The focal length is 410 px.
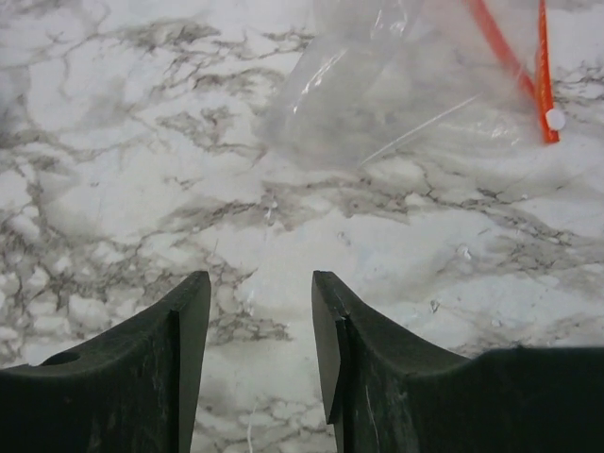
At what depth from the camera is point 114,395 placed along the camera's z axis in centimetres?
5.9

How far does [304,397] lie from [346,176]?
16.6 centimetres

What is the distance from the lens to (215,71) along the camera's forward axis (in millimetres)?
361

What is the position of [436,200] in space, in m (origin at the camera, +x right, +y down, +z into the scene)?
(0.099, -0.019, 0.309)

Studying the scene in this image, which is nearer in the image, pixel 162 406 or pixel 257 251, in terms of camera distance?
pixel 162 406

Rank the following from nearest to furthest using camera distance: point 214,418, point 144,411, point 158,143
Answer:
point 144,411 < point 214,418 < point 158,143

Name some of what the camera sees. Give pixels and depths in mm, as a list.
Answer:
- marble bench [113, 217]: 336 mm

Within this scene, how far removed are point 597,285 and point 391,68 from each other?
0.720ft

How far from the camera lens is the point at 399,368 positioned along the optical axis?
0.209 feet

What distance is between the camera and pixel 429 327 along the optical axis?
287 millimetres

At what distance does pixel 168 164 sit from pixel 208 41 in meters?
0.124

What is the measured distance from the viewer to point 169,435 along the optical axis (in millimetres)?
90

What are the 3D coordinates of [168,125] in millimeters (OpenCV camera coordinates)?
(-117, -88, 352)

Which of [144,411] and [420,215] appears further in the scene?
[420,215]

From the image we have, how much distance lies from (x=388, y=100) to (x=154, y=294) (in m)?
0.243

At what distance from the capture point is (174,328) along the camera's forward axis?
9.4 cm

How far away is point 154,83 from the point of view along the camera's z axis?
0.365 metres

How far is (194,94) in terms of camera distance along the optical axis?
0.357m
